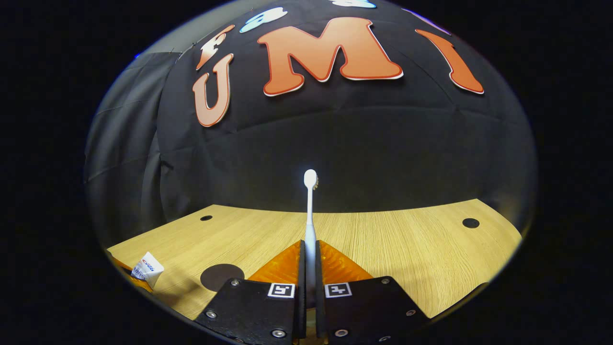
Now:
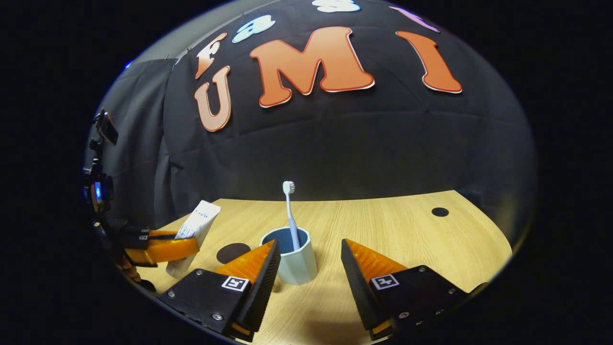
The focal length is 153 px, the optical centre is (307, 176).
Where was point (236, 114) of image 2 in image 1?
[236, 105]
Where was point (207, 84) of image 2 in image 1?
[206, 75]
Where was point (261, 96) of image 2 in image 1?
[266, 83]
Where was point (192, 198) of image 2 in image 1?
[182, 202]
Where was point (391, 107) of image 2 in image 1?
[419, 101]
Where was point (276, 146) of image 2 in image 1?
[281, 143]
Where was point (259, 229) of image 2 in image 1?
[256, 247]
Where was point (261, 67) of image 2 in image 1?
[269, 52]
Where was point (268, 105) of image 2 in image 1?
[275, 93]
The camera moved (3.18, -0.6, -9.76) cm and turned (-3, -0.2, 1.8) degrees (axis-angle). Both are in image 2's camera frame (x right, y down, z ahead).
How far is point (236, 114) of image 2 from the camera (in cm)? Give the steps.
In image 1: (236, 105)
Lens distortion: too large to triangulate
Depth ≈ 48.7 cm
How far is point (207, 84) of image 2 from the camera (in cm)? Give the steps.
In image 1: (206, 75)
Lens distortion: too large to triangulate
Depth ≈ 45.9 cm
